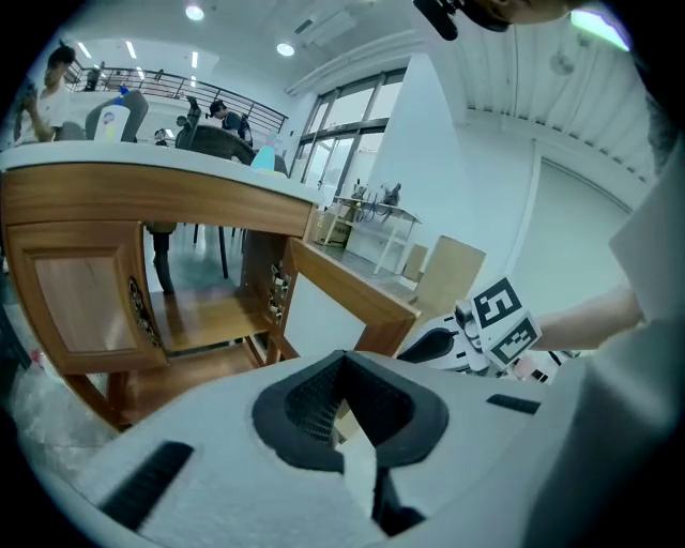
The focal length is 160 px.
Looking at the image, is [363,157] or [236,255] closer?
[236,255]

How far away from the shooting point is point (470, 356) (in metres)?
0.154

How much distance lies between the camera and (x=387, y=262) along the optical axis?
2218mm

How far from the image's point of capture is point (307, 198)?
0.293 m

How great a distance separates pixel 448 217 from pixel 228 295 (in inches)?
93.00

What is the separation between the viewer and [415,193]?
2.091 metres

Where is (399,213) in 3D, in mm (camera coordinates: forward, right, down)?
(1727, 651, -650)

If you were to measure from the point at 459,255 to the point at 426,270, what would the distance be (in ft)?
1.525

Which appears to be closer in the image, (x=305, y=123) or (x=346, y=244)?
(x=346, y=244)

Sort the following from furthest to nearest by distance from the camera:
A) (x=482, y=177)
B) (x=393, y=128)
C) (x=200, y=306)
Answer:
(x=393, y=128) > (x=482, y=177) > (x=200, y=306)

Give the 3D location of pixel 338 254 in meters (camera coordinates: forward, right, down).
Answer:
(2.201, -0.050, -0.225)

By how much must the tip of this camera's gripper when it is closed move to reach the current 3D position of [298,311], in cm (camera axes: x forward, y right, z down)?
(20.4, -9.7, 3.0)

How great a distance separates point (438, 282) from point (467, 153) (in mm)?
1809

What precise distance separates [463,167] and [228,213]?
2607mm

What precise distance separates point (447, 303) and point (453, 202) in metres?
1.307

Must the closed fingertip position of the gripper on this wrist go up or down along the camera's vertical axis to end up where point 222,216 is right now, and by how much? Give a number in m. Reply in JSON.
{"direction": "up", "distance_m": 0.136}

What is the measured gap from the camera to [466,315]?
6.87 inches

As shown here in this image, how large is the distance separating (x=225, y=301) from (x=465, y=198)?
8.226ft

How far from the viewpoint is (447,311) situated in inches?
71.00

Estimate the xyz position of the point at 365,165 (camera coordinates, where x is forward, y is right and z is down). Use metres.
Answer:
(2.959, 0.473, -2.160)

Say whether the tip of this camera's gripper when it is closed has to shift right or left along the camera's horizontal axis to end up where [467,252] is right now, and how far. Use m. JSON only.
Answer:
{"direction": "right", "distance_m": 1.514}

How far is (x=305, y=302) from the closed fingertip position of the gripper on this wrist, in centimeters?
20.1

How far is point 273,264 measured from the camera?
39.8 centimetres

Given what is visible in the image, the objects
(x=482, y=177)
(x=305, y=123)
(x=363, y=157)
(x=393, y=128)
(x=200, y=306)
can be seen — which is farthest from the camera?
(x=305, y=123)

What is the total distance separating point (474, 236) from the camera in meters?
1.643

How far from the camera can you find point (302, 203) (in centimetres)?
29.9

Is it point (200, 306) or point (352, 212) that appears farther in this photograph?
point (352, 212)
